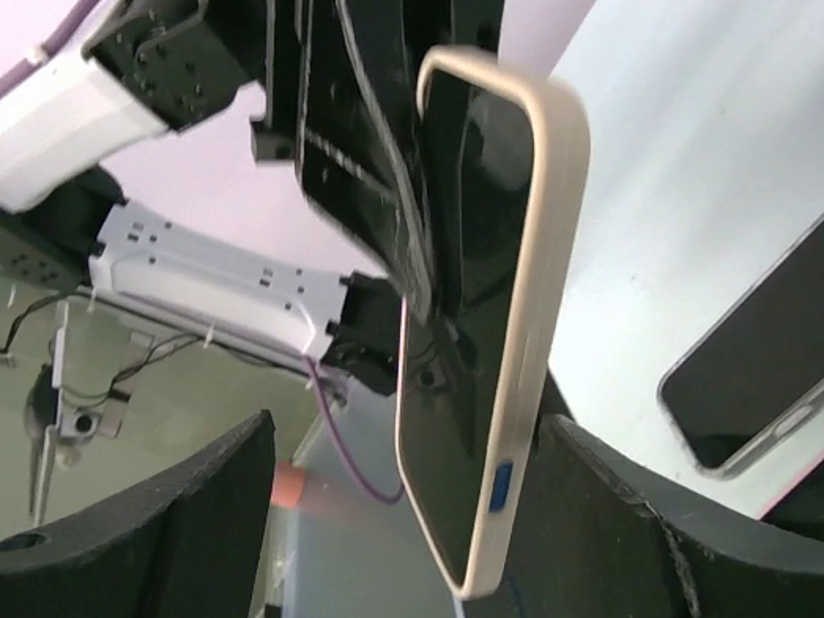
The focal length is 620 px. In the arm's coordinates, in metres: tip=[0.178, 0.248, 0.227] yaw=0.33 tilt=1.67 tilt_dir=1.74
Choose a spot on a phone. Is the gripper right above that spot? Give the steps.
Phone: pixel (823, 317)
Going straight down, the gripper lands at: (485, 454)
Gap right in the picture ≈ 0.047 m
Gap up in the picture ≈ 0.125 m
Picture right, in the arm's axes = (cos(yaw), sin(yaw)) = (cos(0.33), sin(0.33)) = (0.946, 0.324)
Picture up, in the arm's axes = (-sin(yaw), cos(yaw)) = (-0.324, 0.946)
Move = gap right · picture right + gap up · picture up = 0.047 · (0.946, 0.324) + 0.125 · (-0.324, 0.946) = (0.004, 0.133) m
Goal = tip + move = (0.178, 0.248) + (0.004, 0.133) = (0.182, 0.381) m
Length of the move = √(0.004² + 0.133²) = 0.133 m
Lined up (within 0.02 m)? 0.133 ≥ 0.02, so no
